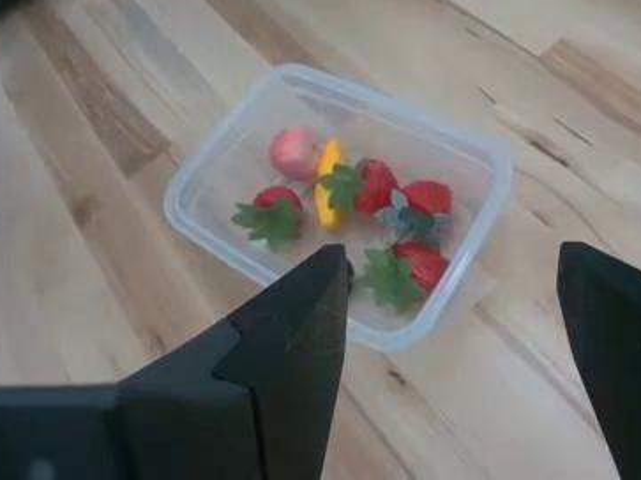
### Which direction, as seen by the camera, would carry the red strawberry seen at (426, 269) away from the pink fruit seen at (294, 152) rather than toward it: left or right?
right

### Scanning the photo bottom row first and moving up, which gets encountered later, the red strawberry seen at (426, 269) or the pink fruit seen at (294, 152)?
the pink fruit

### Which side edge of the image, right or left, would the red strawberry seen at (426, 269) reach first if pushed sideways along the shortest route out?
right

